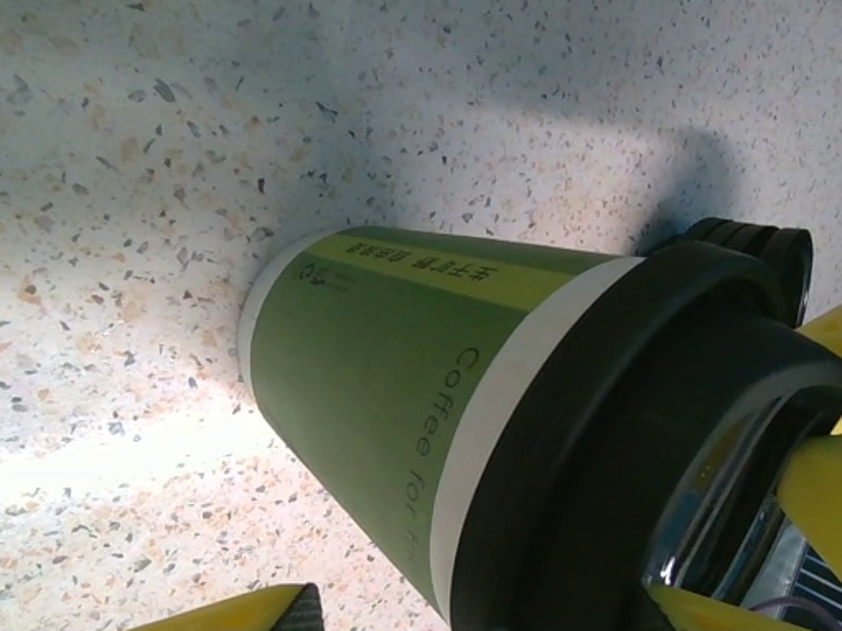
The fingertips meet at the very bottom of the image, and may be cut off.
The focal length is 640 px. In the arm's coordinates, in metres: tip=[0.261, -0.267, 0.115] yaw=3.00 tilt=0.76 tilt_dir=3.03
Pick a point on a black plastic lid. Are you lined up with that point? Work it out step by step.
Black plastic lid: pixel (658, 481)
Where the gripper would land if lowered vertically: (468, 616)
Error right in the picture ≈ 0.018 m
Error up in the picture ≈ 0.023 m
Picture right, in the arm's axes = (cos(yaw), sin(yaw)) = (cos(3.00), sin(3.00)) = (-0.990, 0.141)
Picture up, in the arm's axes = (-sin(yaw), cos(yaw)) = (-0.141, -0.990)
Move = error right · picture right + error up · picture up = 0.018 · (-0.990, 0.141) + 0.023 · (-0.141, -0.990) = (-0.021, -0.020) m
Goal = tip + move = (0.261, -0.267) + (-0.021, -0.020) = (0.240, -0.287) m
Length of the move = √((-0.021)² + (-0.020)²) = 0.029 m
Lined up (within 0.02 m)? 0.029 ≥ 0.02, so no
